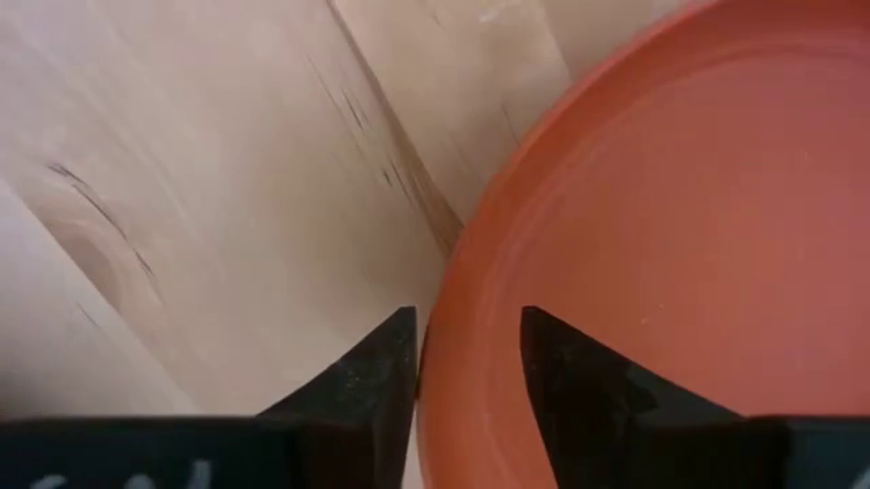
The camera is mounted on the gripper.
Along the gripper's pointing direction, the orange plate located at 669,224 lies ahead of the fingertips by 2.3 cm.
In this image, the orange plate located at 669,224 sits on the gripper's right.
